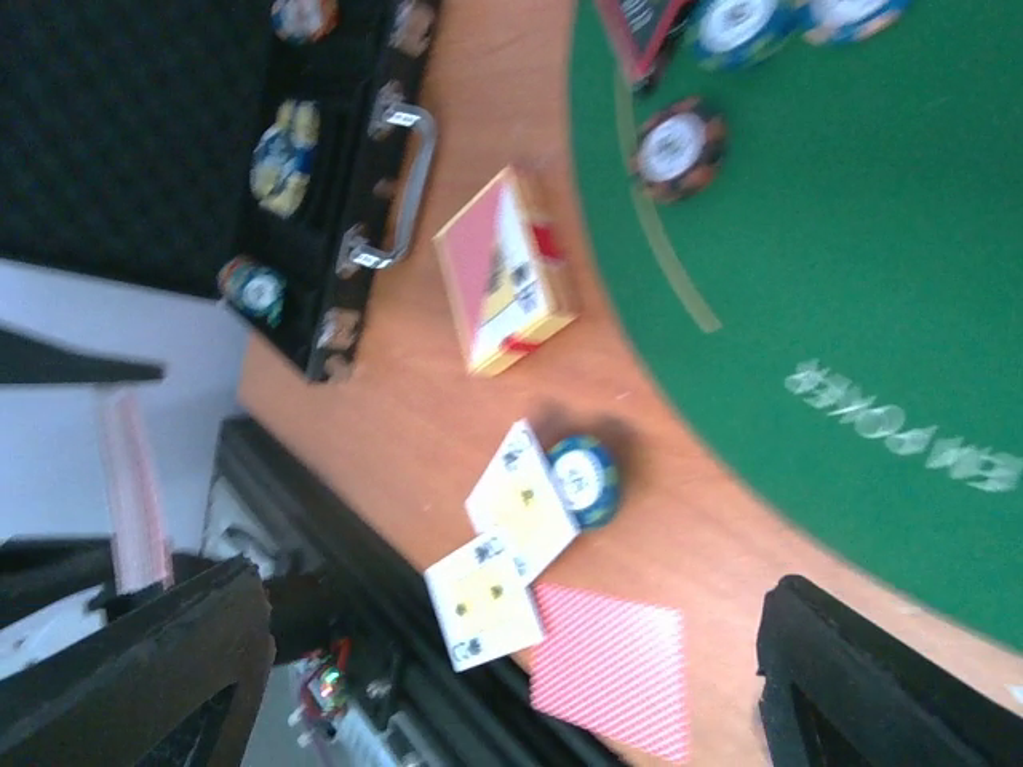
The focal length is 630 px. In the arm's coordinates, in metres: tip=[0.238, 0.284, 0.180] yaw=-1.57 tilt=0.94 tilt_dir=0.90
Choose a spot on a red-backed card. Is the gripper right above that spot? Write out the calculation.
Red-backed card: at (609, 662)
Going straight down, the gripper lands at: (888, 513)
Gap right in the image ~ -0.119 m
Gap up in the image ~ -0.080 m
Image right, in the arm's axes = (cos(yaw), sin(yaw)) = (cos(-1.57), sin(-1.57)) = (0.001, -1.000)
Image up, in the arm's axes = (-sin(yaw), cos(yaw)) = (1.000, 0.001)
Move = gap right * image right + gap up * image up = -0.119 * (0.001, -1.000) + (-0.080) * (1.000, 0.001) = (-0.080, 0.119) m
Target = tip + move = (0.238, 0.284) + (-0.080, 0.119) = (0.158, 0.403) m
Distance to move = sqrt((-0.080)**2 + 0.119**2) = 0.143 m
Lined up (within 0.02 m)? 0.143 >= 0.02, so no
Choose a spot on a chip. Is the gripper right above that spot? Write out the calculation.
Chip: at (680, 152)
Going straight down, the gripper lands at: (888, 513)
Gap right in the image ~ -0.069 m
Gap up in the image ~ 0.142 m
Image right, in the arm's axes = (cos(yaw), sin(yaw)) = (cos(-1.57), sin(-1.57)) = (0.001, -1.000)
Image up, in the arm's axes = (-sin(yaw), cos(yaw)) = (1.000, 0.001)
Move = gap right * image right + gap up * image up = -0.069 * (0.001, -1.000) + 0.142 * (1.000, 0.001) = (0.142, 0.069) m
Target = tip + move = (0.238, 0.284) + (0.142, 0.069) = (0.380, 0.353) m
Distance to move = sqrt(0.142**2 + 0.069**2) = 0.158 m
Lined up (within 0.02 m)? 0.158 >= 0.02, so no
